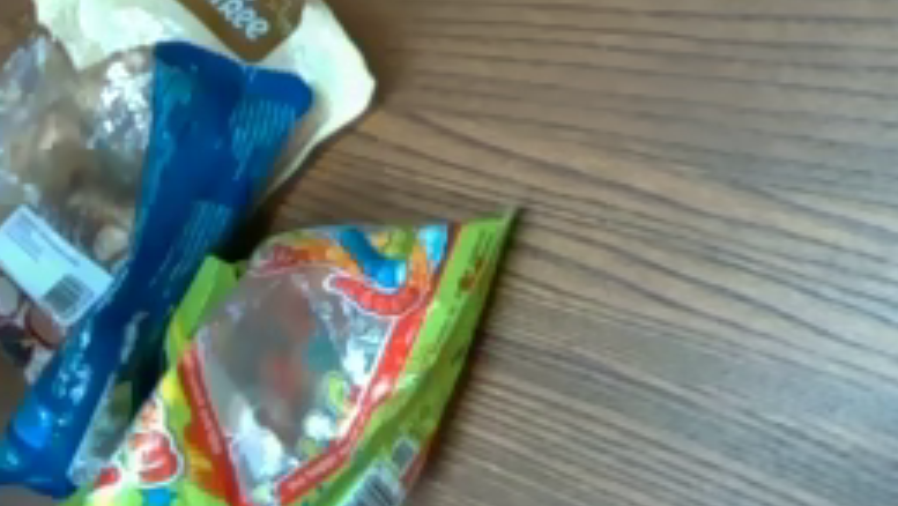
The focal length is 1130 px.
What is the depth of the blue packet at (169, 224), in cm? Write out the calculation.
Real size ~ 18.7 cm
Edge pixels: (56, 496), (237, 64)
Size in the image = sqrt((237 - 56)**2 + (496 - 64)**2) = 468 px
Depth = focal length * real size / size in the image = 1130 * 18.7 / 468 = 45.2 cm
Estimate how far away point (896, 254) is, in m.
0.35
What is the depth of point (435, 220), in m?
0.43
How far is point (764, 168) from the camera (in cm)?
37.8
